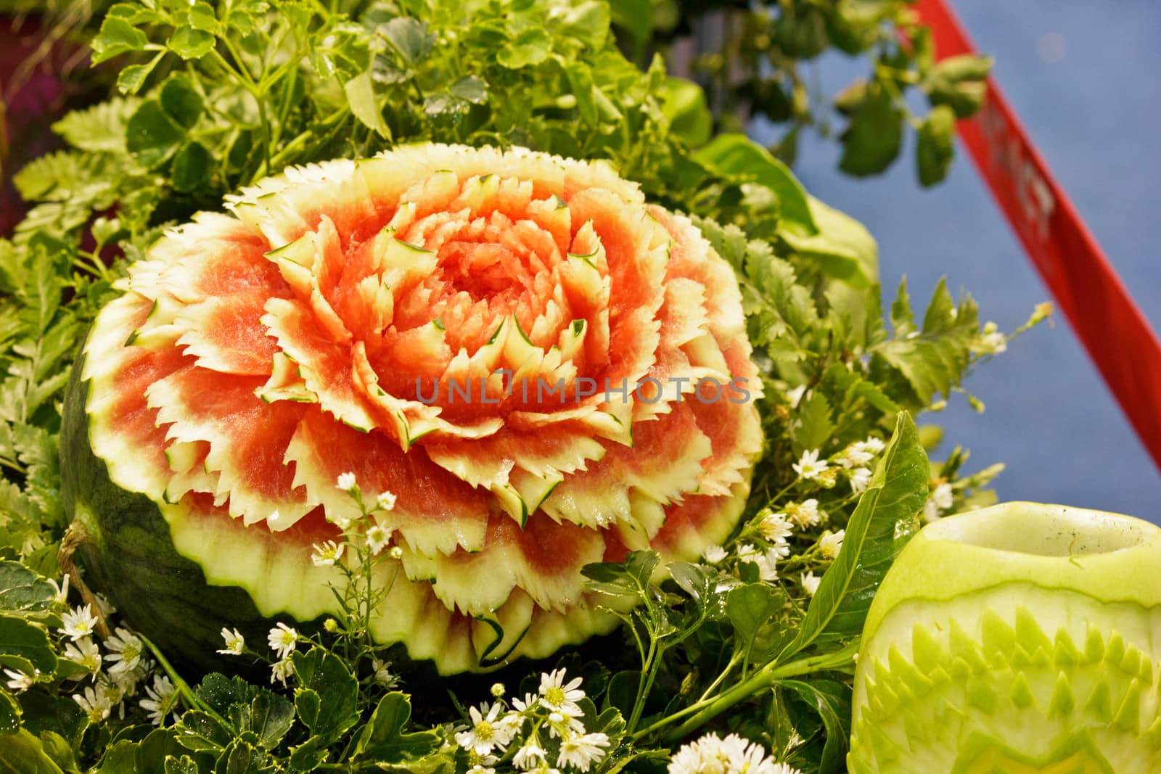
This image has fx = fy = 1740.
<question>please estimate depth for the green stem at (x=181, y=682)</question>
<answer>0.689m</answer>
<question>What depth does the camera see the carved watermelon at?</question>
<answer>0.687m</answer>
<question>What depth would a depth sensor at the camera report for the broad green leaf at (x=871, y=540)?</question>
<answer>0.678m</answer>
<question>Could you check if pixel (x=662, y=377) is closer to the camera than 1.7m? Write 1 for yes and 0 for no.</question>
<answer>1</answer>
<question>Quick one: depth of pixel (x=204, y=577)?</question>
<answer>0.684m</answer>
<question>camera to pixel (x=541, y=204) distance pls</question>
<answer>0.735m</answer>
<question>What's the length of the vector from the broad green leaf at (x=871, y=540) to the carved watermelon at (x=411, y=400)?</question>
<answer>0.188m</answer>
